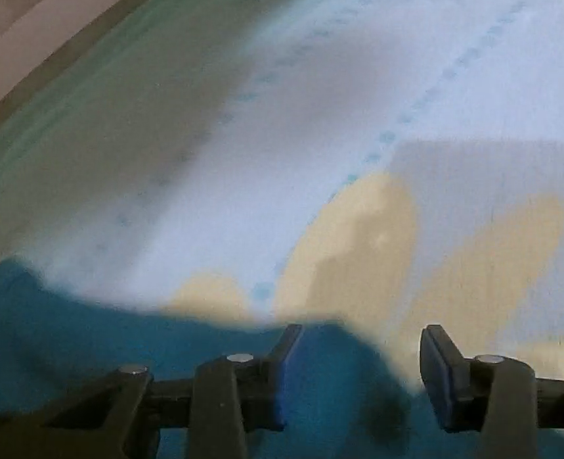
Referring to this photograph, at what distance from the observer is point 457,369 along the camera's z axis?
95mm

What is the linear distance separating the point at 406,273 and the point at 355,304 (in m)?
0.027

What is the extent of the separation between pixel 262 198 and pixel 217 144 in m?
0.076

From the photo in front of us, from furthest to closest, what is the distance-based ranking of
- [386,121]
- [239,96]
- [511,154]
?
[239,96], [386,121], [511,154]

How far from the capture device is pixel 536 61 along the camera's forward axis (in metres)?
0.272

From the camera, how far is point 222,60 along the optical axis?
1.410 ft

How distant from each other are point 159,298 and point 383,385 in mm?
142

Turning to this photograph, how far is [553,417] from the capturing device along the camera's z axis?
8.0cm

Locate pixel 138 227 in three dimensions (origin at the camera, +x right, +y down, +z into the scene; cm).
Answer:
(-9.7, -0.1, 32.3)

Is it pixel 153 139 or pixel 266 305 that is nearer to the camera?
pixel 266 305

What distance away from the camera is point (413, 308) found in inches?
8.04

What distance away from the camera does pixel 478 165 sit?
240 millimetres

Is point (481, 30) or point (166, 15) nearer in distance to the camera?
point (481, 30)

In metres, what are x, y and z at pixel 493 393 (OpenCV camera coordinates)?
(0.037, 0.030, 0.078)

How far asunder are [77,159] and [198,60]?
14.8 centimetres

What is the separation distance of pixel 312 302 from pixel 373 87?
0.538 ft

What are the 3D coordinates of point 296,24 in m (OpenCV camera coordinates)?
(0.009, -0.187, 0.422)

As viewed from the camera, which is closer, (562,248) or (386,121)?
(562,248)

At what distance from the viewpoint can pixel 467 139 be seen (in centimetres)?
25.4

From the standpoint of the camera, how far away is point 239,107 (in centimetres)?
36.4

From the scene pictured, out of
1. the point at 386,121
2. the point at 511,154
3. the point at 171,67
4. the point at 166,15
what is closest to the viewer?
the point at 511,154

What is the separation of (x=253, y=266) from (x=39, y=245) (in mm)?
211

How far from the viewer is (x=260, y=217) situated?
10.99 inches
